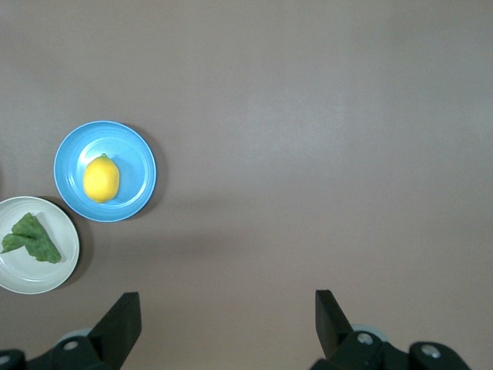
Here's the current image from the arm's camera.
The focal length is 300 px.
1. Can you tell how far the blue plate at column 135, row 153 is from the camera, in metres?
0.594 m.
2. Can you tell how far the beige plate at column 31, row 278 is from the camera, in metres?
0.604 m.
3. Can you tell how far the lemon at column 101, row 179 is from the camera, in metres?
0.542 m.
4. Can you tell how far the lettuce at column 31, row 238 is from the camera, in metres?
0.586 m.
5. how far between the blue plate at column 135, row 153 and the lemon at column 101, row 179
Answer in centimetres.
8.5 cm.
